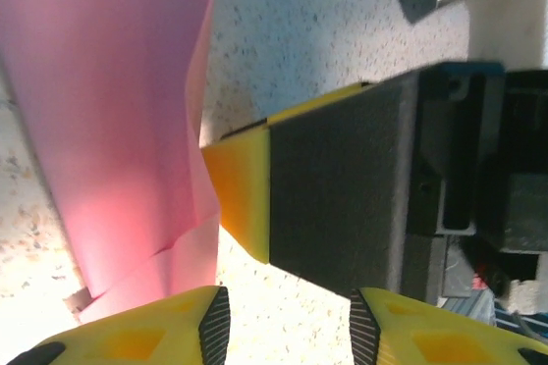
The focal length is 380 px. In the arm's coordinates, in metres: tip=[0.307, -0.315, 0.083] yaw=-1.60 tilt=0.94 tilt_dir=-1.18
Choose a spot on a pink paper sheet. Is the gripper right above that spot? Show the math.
Pink paper sheet: pixel (102, 42)
Going straight down, the gripper lands at: (136, 242)
Offset right in the image: about -0.008 m
Offset up in the image: about 0.069 m
Image right, in the arm's axes = (cos(yaw), sin(yaw)) = (cos(-1.60), sin(-1.60)) = (-0.029, -1.000)
Image up, in the arm's axes = (-sin(yaw), cos(yaw)) = (1.000, -0.029)
Move = offset right * image right + offset up * image up = -0.008 * (-0.029, -1.000) + 0.069 * (1.000, -0.029) = (0.069, 0.006) m
Goal = tip + move = (0.307, -0.315) + (0.069, 0.006) = (0.376, -0.309) m
Distance to move = sqrt(0.069^2 + 0.006^2) = 0.069 m
Lined up (within 0.02 m)? 0.069 >= 0.02, so no
